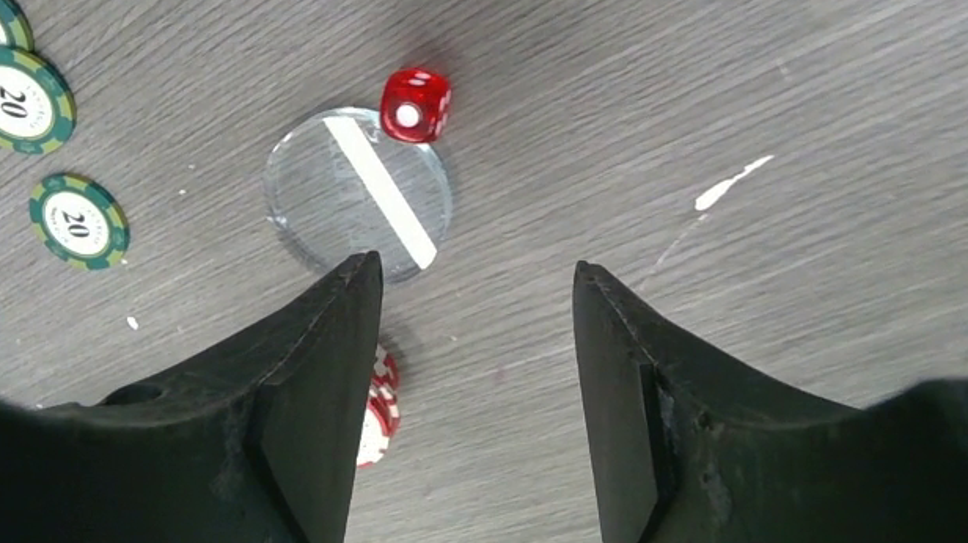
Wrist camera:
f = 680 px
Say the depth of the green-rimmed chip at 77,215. 25.3 centimetres
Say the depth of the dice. 19.8 centimetres
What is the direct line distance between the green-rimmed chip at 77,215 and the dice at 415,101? 14.8 centimetres
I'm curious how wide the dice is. 1.9 centimetres
